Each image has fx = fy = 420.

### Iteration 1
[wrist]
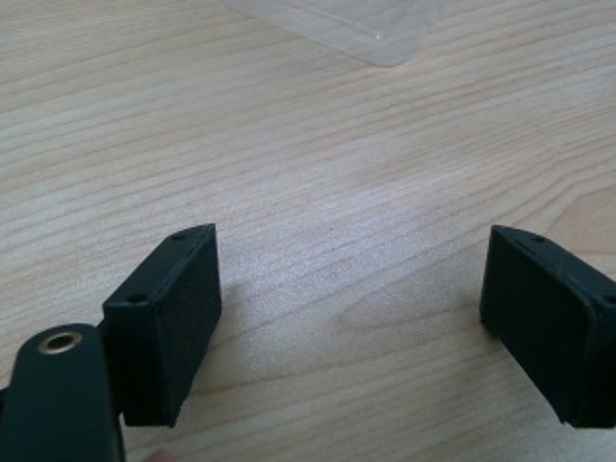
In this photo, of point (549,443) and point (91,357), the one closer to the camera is point (91,357).

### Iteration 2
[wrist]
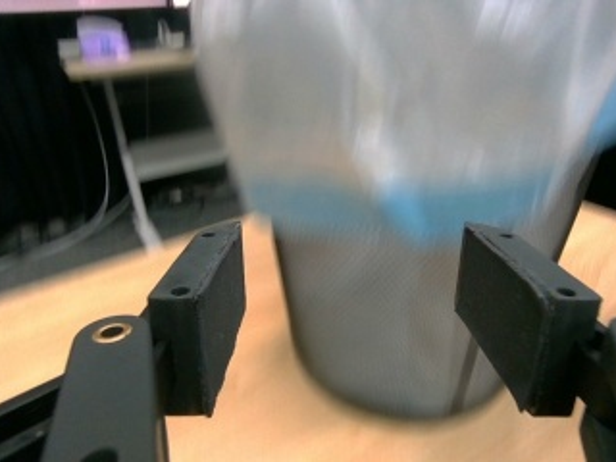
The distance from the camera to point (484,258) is ninety-one millimetres.
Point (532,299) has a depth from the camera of seventy-three millimetres.
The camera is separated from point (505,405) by three hundred forty-two millimetres.
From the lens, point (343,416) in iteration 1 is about one hundred twenty-three millimetres away.
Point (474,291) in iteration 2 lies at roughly ninety-five millimetres from the camera.
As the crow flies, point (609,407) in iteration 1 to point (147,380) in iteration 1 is eighty-one millimetres.
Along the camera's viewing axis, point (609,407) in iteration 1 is seventy-three millimetres out.
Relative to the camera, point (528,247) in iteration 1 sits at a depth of eighty-nine millimetres.
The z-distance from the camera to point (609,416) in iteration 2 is sixty-two millimetres.
